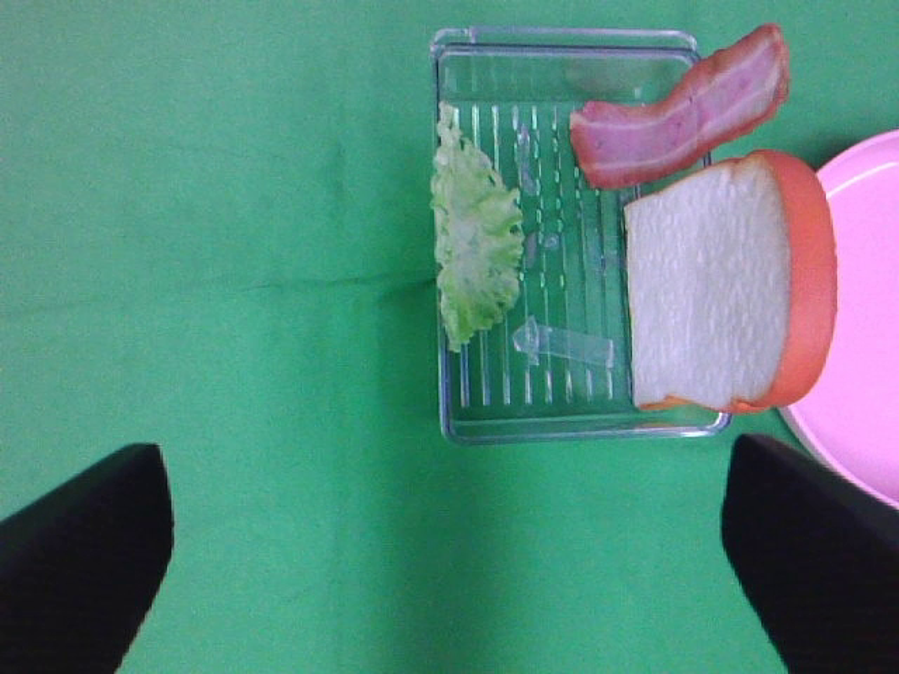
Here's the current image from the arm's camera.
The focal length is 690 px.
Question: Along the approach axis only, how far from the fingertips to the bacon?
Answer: Around 224 mm.

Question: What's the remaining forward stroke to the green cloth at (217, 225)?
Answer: Around 244 mm.

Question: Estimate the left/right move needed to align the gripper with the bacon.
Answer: Right 131 mm.

